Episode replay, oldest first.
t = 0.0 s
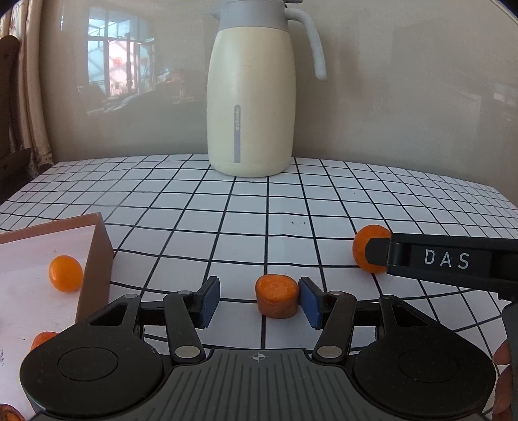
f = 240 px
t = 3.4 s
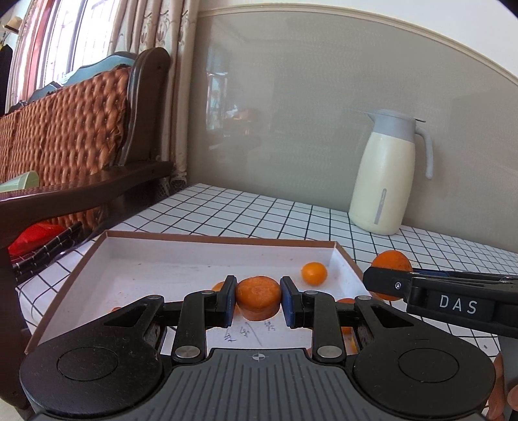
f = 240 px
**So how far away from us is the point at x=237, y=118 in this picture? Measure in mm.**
about 626 millimeters

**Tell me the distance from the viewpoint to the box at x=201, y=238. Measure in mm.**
about 313 millimeters

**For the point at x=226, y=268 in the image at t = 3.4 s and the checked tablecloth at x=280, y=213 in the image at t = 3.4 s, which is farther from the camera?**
the checked tablecloth at x=280, y=213 in the image at t = 3.4 s

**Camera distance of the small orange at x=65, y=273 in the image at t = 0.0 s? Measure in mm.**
about 142 millimeters

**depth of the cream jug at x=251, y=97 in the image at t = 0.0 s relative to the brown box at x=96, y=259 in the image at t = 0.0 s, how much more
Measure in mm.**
about 132 millimeters

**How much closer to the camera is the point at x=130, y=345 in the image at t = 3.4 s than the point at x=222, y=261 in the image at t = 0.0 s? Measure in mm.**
145 millimeters

